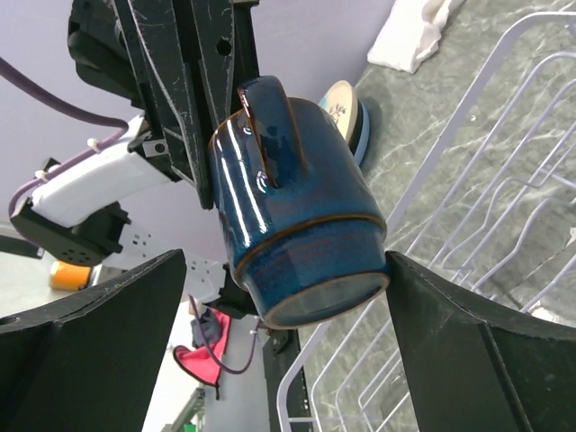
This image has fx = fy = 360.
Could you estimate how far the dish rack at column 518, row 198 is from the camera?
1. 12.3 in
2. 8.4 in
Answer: 1
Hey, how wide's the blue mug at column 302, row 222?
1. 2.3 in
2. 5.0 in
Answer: 1
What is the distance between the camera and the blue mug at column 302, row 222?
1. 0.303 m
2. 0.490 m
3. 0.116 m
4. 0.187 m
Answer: 3
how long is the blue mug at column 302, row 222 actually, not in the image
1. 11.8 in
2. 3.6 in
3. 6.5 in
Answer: 2
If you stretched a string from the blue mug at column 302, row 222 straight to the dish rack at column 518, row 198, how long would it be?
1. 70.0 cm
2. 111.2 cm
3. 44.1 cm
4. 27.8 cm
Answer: 4
